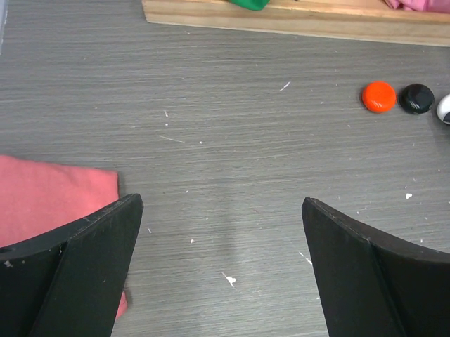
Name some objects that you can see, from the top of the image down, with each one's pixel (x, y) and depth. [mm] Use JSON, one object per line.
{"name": "wooden tray", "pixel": [361, 20], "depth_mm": 414}
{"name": "orange button", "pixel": [379, 97], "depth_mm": 408}
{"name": "black button", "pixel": [415, 98], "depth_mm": 412}
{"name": "pink cloth", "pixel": [36, 198], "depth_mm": 324}

